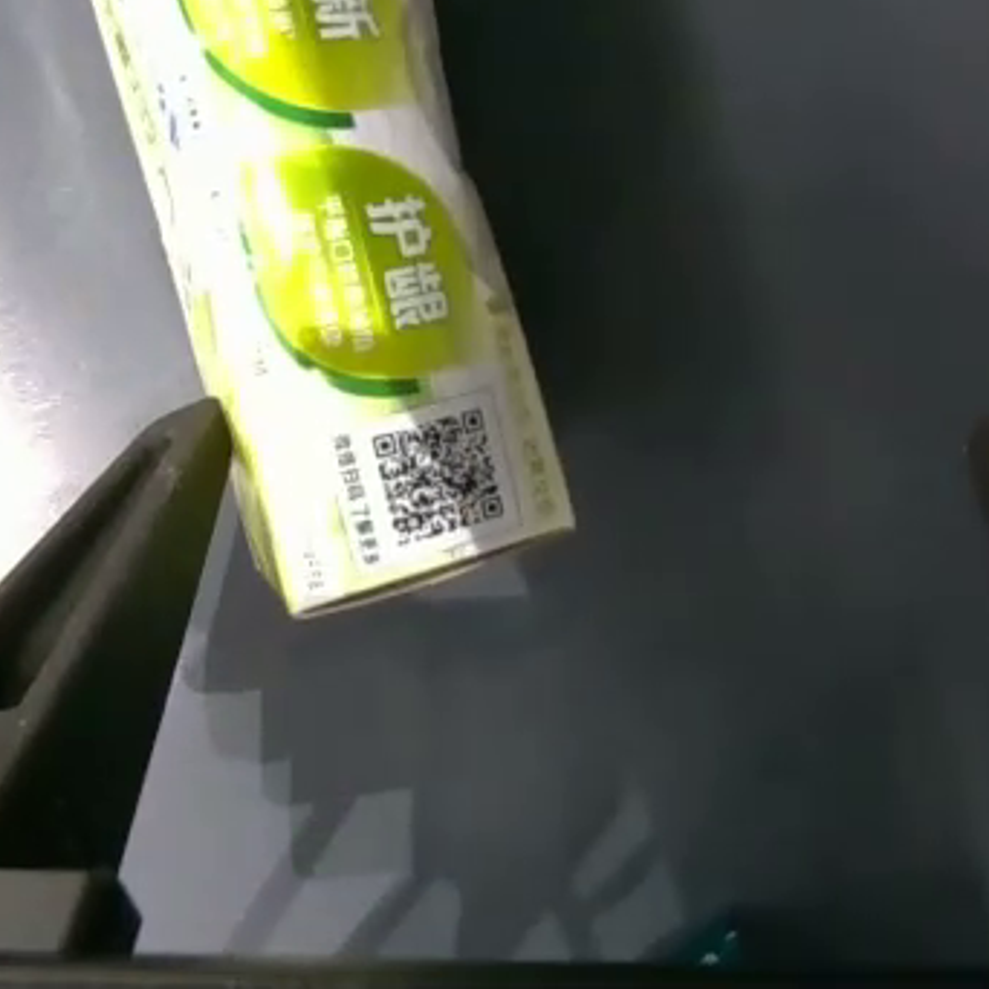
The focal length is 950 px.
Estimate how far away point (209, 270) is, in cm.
11.7
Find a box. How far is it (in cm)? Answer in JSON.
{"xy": [270, 39], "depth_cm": 11.0}
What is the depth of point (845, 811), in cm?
21.0
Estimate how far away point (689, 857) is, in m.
0.195
